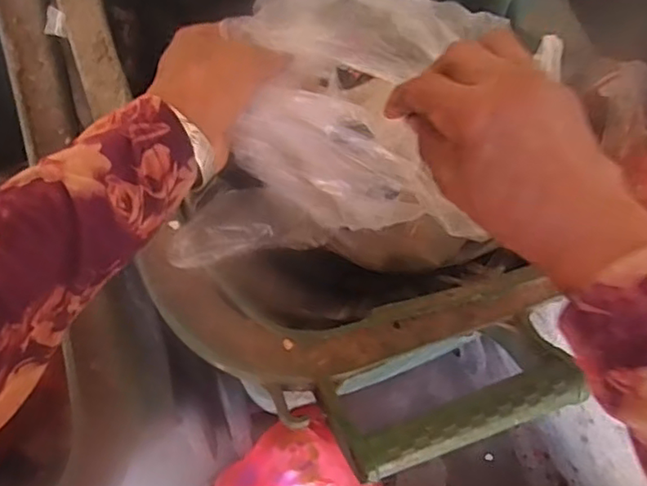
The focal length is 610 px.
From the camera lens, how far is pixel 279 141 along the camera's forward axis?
0.404 m

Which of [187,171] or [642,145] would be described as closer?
[187,171]

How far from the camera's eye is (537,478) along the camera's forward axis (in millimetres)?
1331

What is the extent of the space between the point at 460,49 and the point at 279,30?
0.118 metres

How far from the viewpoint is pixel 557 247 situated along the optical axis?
0.295 m

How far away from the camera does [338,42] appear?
0.400 metres

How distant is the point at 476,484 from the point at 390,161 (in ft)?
3.594

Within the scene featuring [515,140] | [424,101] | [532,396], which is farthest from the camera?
[532,396]

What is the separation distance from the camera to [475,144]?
0.304 meters

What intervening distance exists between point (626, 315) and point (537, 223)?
5.6 cm

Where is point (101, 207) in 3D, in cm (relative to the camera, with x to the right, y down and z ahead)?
(-11.1, -1.8, 29.6)

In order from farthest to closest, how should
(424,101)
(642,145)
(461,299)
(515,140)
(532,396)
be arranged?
(642,145) → (461,299) → (532,396) → (424,101) → (515,140)

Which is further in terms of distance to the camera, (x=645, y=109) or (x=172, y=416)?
(x=172, y=416)

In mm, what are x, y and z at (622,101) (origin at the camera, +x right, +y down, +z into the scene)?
(271, -127, 592)

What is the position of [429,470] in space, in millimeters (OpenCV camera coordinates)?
(232, 504, 1329)

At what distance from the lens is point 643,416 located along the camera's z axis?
0.279 m

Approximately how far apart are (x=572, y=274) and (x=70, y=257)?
0.785ft

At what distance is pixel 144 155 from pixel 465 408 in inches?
9.06

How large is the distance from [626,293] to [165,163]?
230 mm

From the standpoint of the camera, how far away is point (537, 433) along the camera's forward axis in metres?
1.379

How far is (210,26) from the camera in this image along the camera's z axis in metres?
0.374

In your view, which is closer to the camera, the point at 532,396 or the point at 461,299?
the point at 532,396

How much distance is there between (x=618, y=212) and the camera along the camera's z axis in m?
0.295
